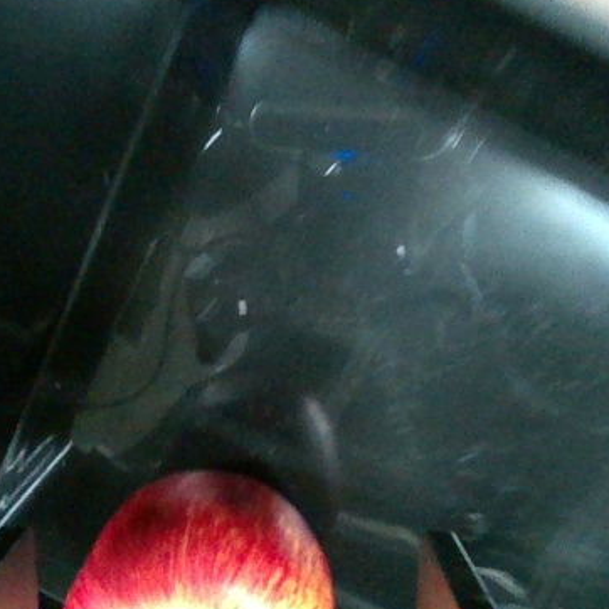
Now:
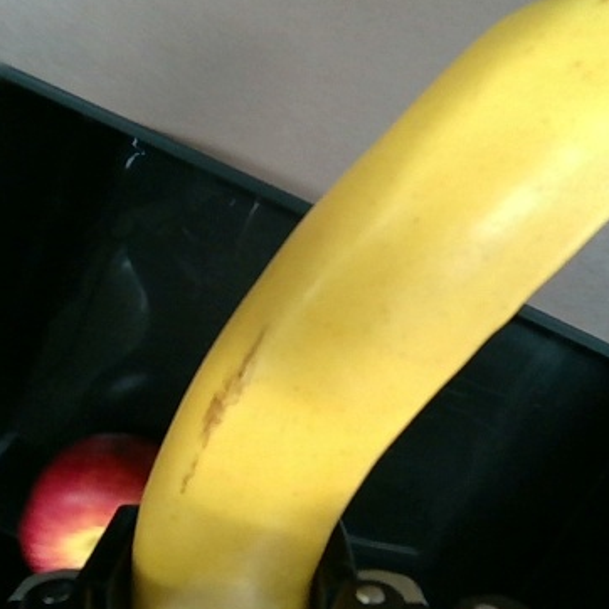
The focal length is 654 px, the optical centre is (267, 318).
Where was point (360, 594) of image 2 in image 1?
on the gripper
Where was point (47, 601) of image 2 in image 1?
on the gripper
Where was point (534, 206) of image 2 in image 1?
out of view
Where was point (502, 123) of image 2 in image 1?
out of view
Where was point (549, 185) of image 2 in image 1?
out of view
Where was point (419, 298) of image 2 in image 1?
out of view
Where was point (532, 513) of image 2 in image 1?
out of view
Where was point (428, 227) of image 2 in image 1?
out of view
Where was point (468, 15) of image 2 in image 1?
out of view
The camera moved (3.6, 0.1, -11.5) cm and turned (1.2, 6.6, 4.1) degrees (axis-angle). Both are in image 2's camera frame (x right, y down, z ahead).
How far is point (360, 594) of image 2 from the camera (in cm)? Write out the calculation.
In image 1: it moves with the camera, so can't triangulate
Estimated depth ≈ 11.9 cm
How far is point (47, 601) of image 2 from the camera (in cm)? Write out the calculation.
In image 1: it moves with the camera, so can't triangulate
Estimated depth ≈ 11.5 cm
